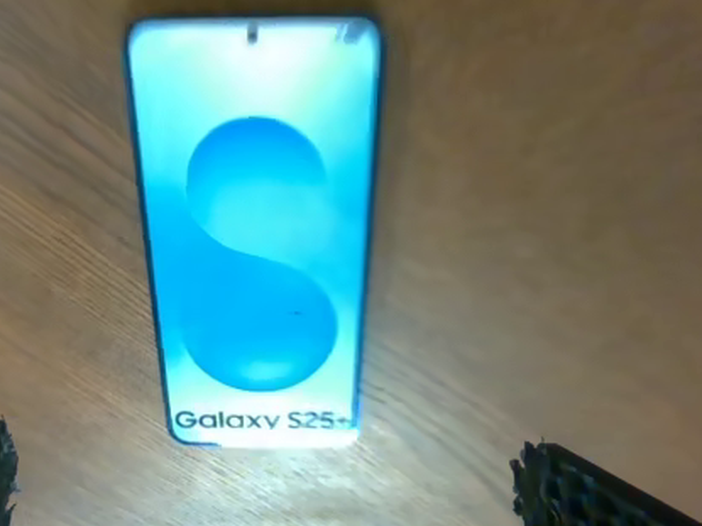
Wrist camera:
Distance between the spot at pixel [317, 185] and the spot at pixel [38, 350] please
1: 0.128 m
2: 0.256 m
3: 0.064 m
1
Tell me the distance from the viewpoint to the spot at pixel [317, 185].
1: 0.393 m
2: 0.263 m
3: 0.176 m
3
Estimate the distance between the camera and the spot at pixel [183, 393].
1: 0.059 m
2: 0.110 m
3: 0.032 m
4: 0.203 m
4
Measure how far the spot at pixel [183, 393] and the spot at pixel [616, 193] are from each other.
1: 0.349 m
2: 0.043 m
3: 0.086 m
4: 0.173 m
4
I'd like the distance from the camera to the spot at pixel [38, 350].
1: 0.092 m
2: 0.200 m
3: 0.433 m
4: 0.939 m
2
